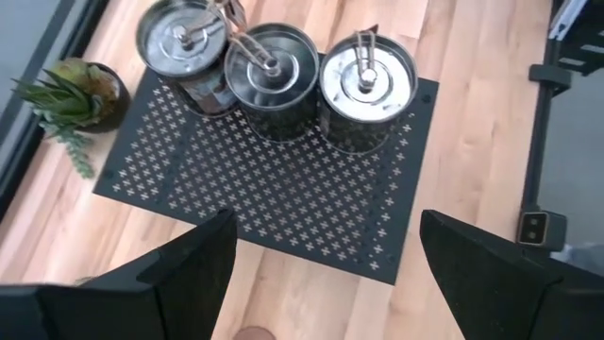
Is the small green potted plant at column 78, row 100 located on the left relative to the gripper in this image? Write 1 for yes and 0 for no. 1
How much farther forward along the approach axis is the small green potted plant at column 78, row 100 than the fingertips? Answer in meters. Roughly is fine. 0.30 meters.
